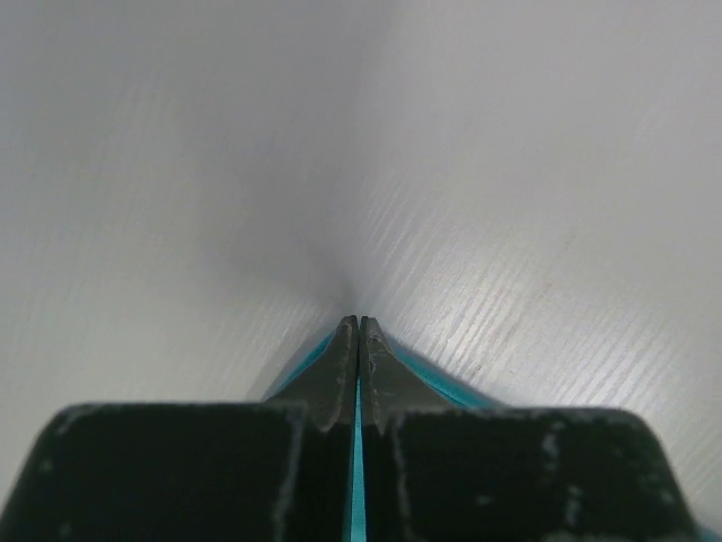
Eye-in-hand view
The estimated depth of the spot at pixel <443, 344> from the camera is 6.2 inches.
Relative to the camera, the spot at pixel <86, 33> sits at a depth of 5.1 inches.
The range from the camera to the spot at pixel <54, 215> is 5.7 inches.
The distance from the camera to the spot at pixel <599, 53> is 5.1 inches.
